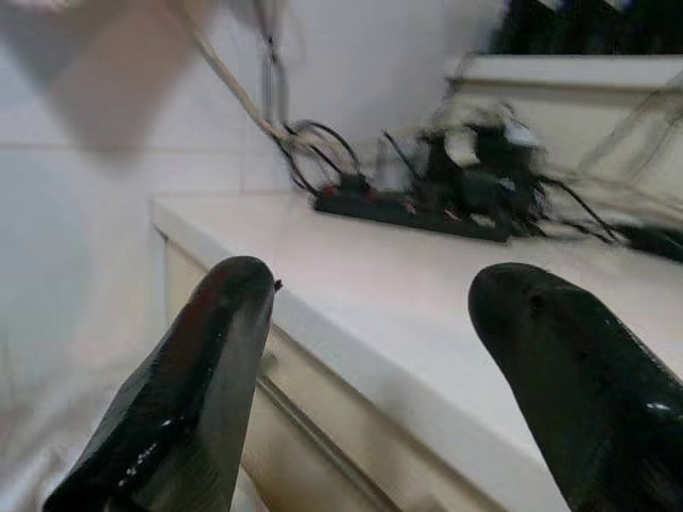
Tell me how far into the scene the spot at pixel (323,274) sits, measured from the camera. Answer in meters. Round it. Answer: 0.35m, roughly.
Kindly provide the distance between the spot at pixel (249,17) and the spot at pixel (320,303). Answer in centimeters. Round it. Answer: 40cm or so.
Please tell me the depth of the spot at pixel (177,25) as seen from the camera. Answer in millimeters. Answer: Roughly 473mm from the viewpoint.
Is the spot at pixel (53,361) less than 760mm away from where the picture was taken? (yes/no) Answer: Yes.
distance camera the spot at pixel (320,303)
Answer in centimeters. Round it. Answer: 30cm from the camera.
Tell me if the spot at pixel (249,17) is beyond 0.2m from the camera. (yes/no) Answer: Yes.
